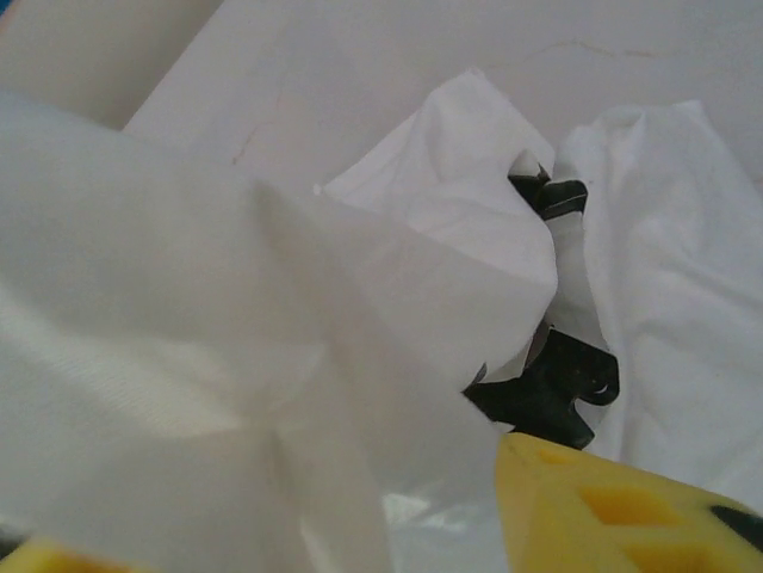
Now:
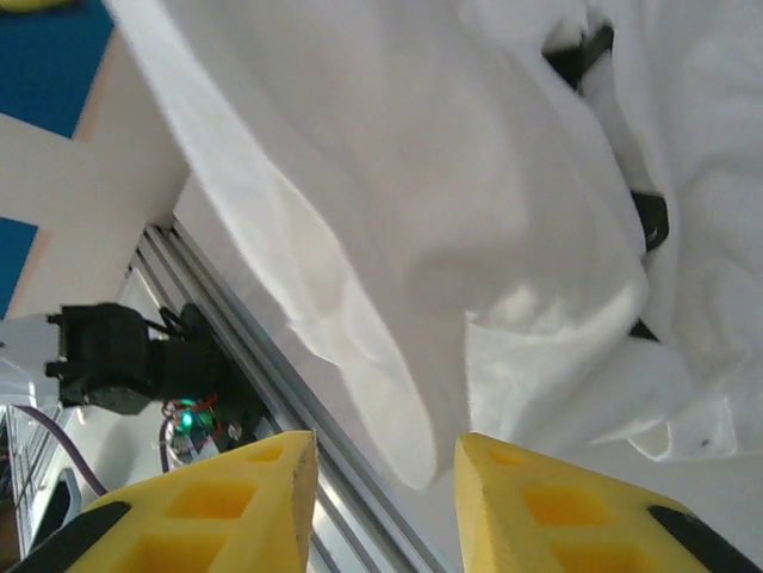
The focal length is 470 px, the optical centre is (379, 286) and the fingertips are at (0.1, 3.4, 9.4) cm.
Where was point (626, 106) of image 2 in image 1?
[591, 266]
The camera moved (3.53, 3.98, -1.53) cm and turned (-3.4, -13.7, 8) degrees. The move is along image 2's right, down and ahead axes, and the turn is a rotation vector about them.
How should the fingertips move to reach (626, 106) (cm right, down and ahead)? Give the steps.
Match in image 1: (591, 266)
Lens distortion: small
Corrected for the turn = (591, 266) rotated by (3.4, 13.7, -8) degrees = (740, 190)
Parallax in x = 740 - 626 = 114 px
Pixels from centre = 740 - 379 = 361 px
Depth = (focal length × move right - pixels from centre × move ahead) / parallax = (470 × 3.53 - 361 × (-1.53)) / 114 = (1659.1 - (-552.33)) / 114 = 2211.43 / 114 = 19.4 cm
Right of the camera = (x - centre x) × depth / focal length = (626 - 379) × 19.4 / 470 = 10.2 cm
Down from the camera = (y - centre y) × depth / focal length = (106 - 286) × 19.4 / 470 = -7.4 cm
Offset = (right, down, depth) - fingertips = (10.2, -7.4, 19.4) - (0.1, 3.4, 9.4) = (10.1, -10.8, 10.0) cm
Is that point where the fingertips would close? no
